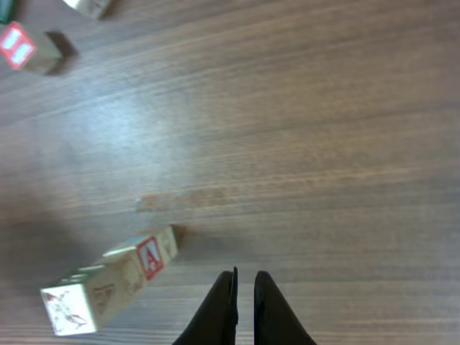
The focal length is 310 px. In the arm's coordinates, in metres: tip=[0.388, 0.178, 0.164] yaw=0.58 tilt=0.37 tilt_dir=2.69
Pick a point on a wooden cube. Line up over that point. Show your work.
Wooden cube: pixel (28, 48)
Going straight down, the gripper lands at: (285, 190)
Error right in the picture ≈ -0.221 m
Error up in the picture ≈ 0.119 m
Picture right, in the arm's axes = (cos(yaw), sin(yaw)) = (cos(0.58), sin(0.58)) = (0.836, 0.548)
Picture up, in the arm's axes = (-sin(yaw), cos(yaw)) = (-0.548, 0.836)
Move = error right × picture right + error up × picture up = -0.221 × (0.836, 0.548) + 0.119 × (-0.548, 0.836) = (-0.250, -0.022) m
Goal = tip + move = (0.388, 0.178) + (-0.250, -0.022) = (0.138, 0.156) m
Distance to move = √((-0.250)² + (-0.022)²) = 0.251 m
Already lined up (within 0.02 m)? 0.251 ≥ 0.02, so no
